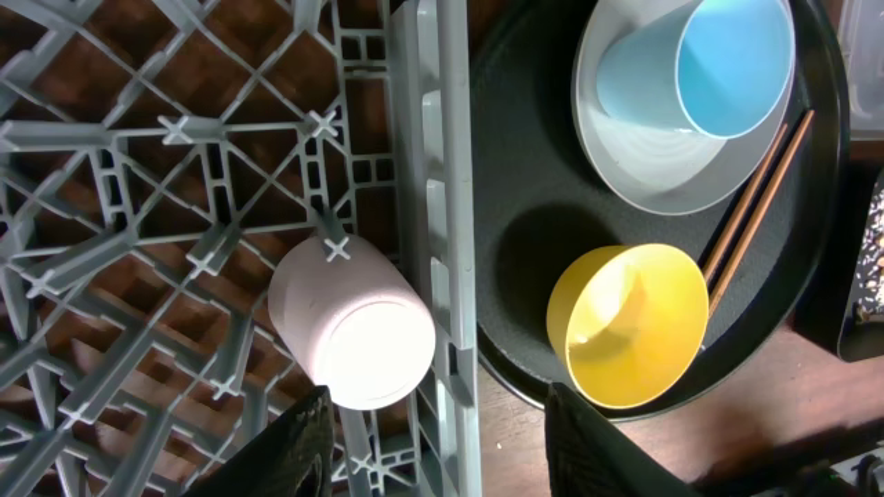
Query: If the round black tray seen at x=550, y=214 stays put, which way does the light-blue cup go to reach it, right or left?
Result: Left.
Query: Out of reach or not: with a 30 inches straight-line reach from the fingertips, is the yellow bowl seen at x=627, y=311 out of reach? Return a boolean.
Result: False
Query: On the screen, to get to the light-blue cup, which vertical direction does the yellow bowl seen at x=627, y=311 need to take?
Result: Up.
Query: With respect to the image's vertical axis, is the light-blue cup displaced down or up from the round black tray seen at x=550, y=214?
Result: Up.
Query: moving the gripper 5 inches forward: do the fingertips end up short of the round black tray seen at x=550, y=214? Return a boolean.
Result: True
